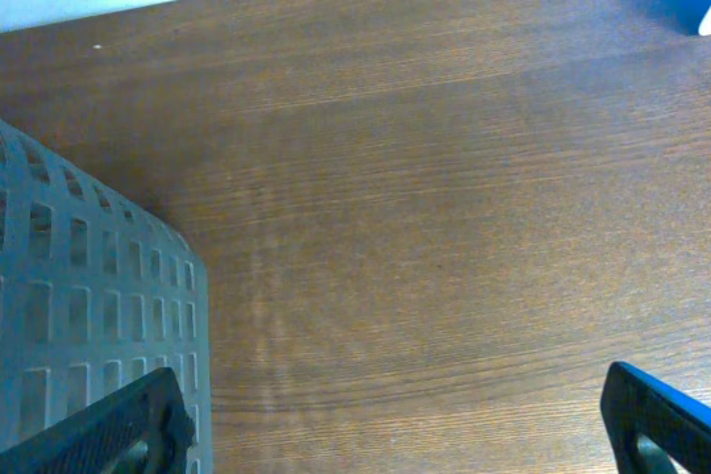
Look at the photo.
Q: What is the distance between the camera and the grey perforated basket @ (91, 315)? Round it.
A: ~21 cm
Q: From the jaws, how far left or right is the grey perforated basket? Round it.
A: left by 15 cm
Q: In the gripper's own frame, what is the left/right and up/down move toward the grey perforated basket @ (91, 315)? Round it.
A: left by 15 cm / down by 6 cm
